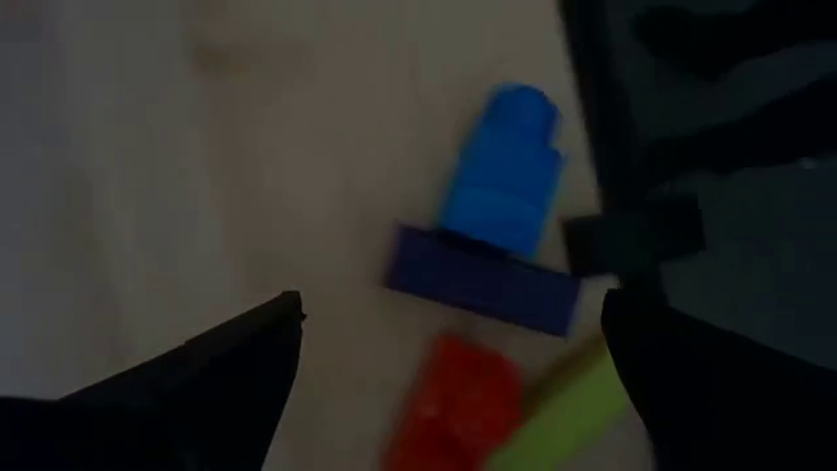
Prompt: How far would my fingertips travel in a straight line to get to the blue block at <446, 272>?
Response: 5 centimetres.

